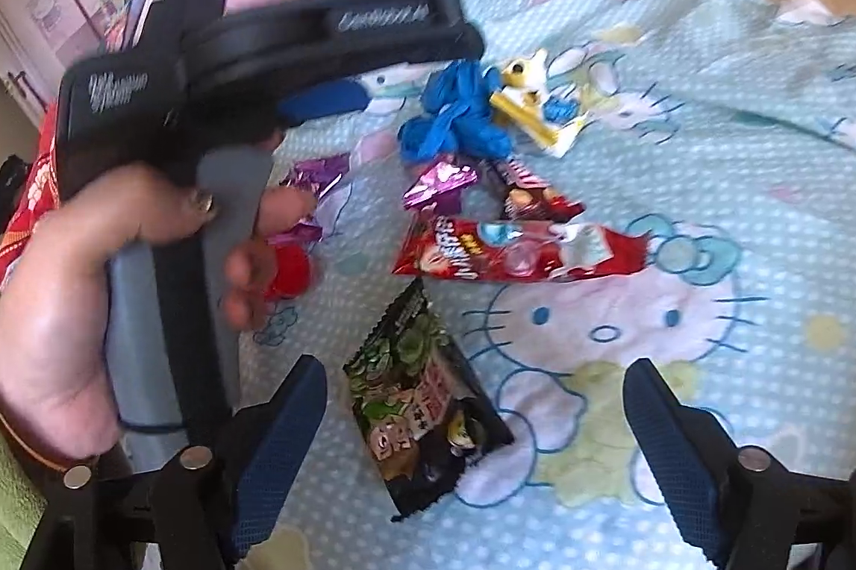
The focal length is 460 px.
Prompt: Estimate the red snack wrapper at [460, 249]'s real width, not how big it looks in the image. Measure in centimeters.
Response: 2.2

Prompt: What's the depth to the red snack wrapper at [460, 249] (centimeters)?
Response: 17.8

